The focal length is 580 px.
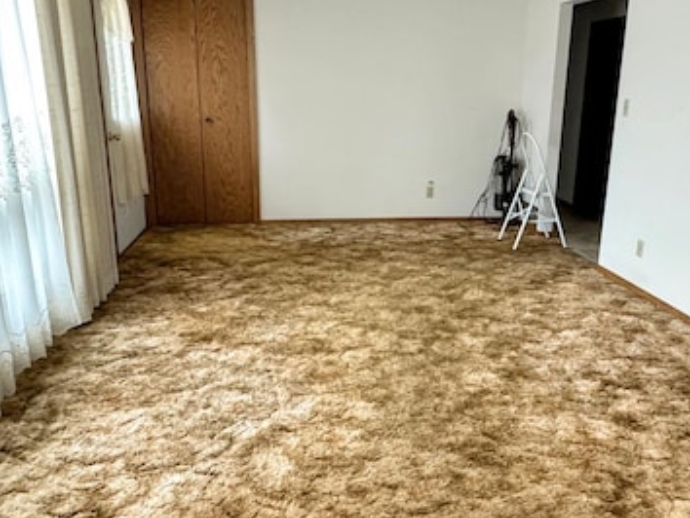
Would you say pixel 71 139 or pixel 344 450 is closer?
pixel 344 450

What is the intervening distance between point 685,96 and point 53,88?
3499mm

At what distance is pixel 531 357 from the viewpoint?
2920 millimetres

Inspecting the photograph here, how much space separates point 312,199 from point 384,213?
726mm

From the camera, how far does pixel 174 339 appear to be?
329 centimetres

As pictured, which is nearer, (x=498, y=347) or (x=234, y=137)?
(x=498, y=347)

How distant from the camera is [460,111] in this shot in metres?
5.70

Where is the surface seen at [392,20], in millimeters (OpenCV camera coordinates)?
(477, -2241, 5414)

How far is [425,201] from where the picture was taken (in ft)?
19.4

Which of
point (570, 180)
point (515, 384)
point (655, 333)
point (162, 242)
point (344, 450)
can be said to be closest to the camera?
point (344, 450)

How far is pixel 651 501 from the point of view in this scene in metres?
1.84

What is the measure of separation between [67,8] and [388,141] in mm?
3015

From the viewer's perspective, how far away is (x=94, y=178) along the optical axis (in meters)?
3.88

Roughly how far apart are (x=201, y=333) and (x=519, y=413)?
70.2 inches

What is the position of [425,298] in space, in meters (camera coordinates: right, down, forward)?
(0.55, 0.26, 3.79)

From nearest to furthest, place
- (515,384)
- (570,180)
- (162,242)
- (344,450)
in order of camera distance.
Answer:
(344,450), (515,384), (162,242), (570,180)

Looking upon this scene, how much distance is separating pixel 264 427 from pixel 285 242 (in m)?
2.86

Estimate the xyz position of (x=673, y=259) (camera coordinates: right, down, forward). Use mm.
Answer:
(2121, 9, 3427)

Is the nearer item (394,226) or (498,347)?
(498,347)

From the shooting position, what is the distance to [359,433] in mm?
2350

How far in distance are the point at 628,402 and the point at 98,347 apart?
103 inches

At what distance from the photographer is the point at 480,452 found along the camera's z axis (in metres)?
2.17

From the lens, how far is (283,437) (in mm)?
2362
